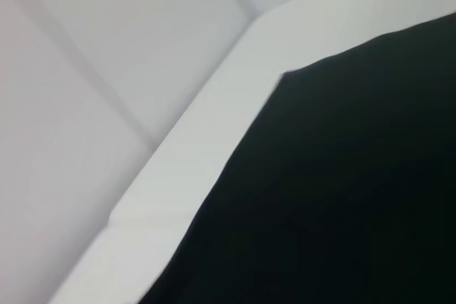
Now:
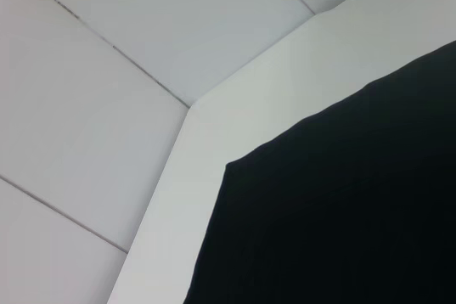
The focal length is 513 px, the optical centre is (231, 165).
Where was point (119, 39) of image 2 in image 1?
out of view
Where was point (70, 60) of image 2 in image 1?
out of view
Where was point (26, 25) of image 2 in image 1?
out of view
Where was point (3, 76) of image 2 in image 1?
out of view
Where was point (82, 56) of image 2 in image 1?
out of view
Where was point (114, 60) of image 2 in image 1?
out of view
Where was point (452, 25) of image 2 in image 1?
out of view
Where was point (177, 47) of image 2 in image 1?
out of view
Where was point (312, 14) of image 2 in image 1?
out of view
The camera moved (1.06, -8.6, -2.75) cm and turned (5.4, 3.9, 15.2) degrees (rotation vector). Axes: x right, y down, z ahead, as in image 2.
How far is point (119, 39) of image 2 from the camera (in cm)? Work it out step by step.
In image 1: out of view, so can't triangulate
Estimated depth ≈ 107.4 cm
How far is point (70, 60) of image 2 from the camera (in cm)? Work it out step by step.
In image 1: out of view, so can't triangulate
Estimated depth ≈ 101.5 cm
